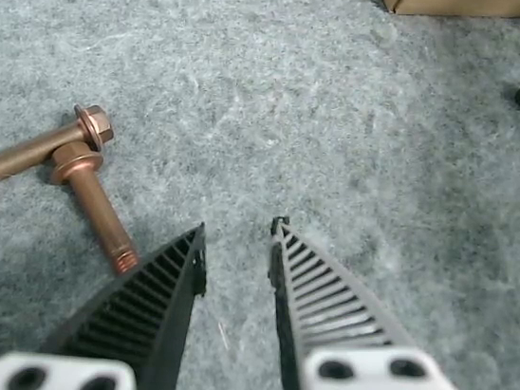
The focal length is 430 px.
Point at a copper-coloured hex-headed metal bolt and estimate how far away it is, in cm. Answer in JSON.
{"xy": [78, 162], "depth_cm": 16.3}
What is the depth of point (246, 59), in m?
0.22
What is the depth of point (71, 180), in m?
0.16
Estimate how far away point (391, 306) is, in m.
0.17
